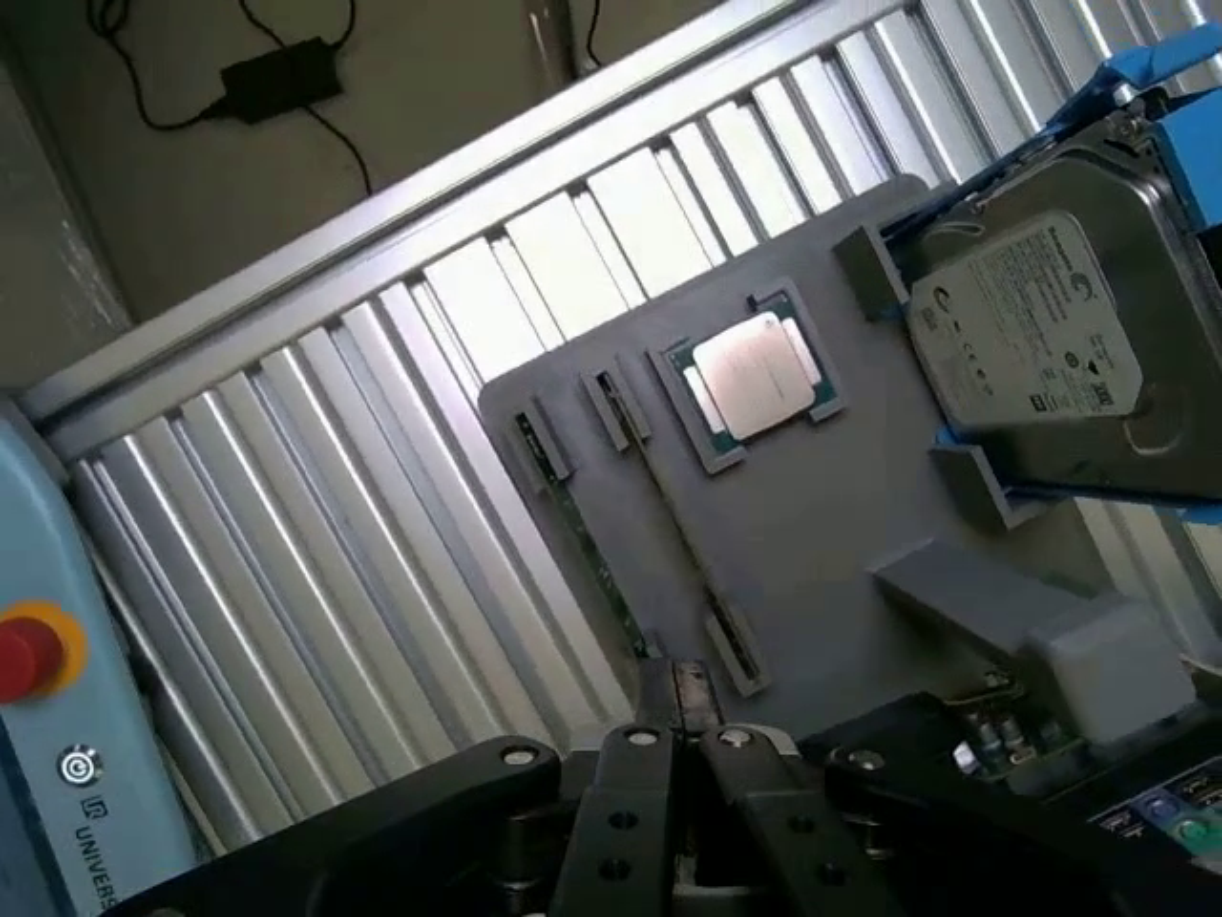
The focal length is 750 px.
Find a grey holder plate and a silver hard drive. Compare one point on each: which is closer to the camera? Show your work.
Grey holder plate: at (821, 516), depth ≈ 31.6 cm
Silver hard drive: at (1051, 335), depth ≈ 21.9 cm
Comparison: 21.9 < 31.6
Answer: silver hard drive
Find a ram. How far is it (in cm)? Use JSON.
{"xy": [606, 574], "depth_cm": 30.9}
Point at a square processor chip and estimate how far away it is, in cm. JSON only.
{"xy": [757, 377], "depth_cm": 29.9}
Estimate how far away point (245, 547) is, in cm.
32.8
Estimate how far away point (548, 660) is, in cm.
32.8
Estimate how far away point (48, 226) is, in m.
1.039
